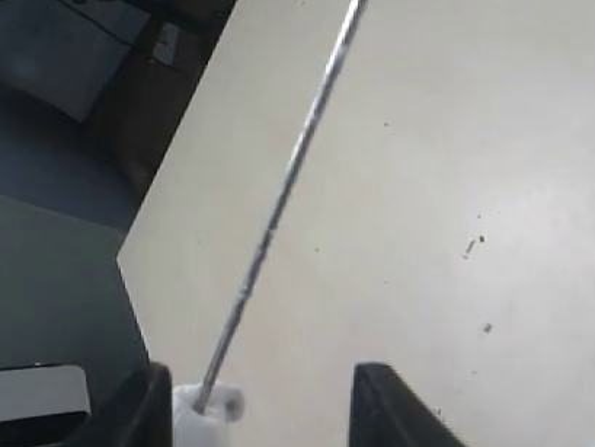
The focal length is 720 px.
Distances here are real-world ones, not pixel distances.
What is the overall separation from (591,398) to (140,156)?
169.8 cm

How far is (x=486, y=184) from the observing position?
41.3 centimetres

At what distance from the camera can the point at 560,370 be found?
33.6 centimetres

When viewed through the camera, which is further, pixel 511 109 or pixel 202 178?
pixel 202 178

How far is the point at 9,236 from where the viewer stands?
5.155ft

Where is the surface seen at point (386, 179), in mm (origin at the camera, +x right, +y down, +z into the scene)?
(61, -30, 495)

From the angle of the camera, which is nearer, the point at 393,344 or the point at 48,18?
the point at 393,344

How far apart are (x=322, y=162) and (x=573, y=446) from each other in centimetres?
31.0

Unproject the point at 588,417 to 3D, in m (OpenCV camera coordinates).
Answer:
(0.125, 0.084, 0.318)

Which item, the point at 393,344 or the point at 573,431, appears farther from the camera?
the point at 393,344

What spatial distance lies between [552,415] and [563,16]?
0.216m

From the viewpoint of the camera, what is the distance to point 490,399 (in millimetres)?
363

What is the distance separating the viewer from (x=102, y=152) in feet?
6.444

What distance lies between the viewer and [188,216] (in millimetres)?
781

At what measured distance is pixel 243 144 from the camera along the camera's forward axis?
71.4 cm

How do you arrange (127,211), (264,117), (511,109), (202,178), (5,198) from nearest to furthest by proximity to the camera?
1. (511,109)
2. (264,117)
3. (202,178)
4. (5,198)
5. (127,211)

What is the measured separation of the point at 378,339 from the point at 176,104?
4.848 ft

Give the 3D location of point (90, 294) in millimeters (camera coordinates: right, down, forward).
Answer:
(-492, 170, 1690)

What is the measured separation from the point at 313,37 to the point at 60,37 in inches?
53.04

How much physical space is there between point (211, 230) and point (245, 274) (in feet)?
0.362

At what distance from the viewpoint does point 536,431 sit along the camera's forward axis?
0.337m

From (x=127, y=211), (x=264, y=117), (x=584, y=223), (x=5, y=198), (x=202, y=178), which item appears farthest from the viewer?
(x=127, y=211)

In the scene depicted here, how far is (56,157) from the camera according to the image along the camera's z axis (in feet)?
6.165
